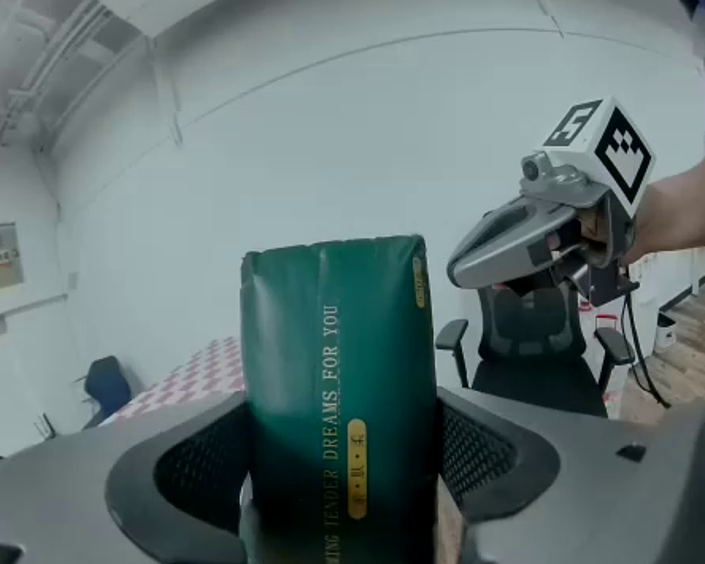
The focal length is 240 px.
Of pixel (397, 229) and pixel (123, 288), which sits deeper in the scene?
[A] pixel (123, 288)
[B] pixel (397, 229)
A
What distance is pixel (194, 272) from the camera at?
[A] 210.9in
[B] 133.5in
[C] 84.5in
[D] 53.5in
D
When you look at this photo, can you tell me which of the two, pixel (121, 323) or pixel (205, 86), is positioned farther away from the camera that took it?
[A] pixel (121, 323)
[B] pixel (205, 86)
A
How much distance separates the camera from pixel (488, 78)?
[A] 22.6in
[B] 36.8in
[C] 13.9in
B
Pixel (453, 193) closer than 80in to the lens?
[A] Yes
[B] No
A
